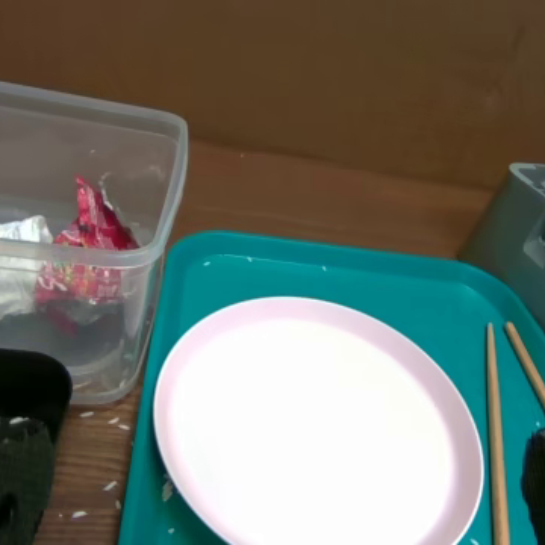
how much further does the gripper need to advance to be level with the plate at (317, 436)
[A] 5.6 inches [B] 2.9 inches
[A]
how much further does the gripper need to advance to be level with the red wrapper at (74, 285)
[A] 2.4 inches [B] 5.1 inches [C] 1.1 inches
[B]
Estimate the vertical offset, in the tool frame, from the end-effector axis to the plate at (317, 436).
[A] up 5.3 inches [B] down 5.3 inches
[B]
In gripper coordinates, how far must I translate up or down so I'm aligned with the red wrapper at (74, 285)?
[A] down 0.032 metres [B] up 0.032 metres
[A]
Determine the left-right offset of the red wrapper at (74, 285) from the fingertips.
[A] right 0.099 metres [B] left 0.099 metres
[B]
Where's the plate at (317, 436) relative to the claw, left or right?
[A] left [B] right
[B]
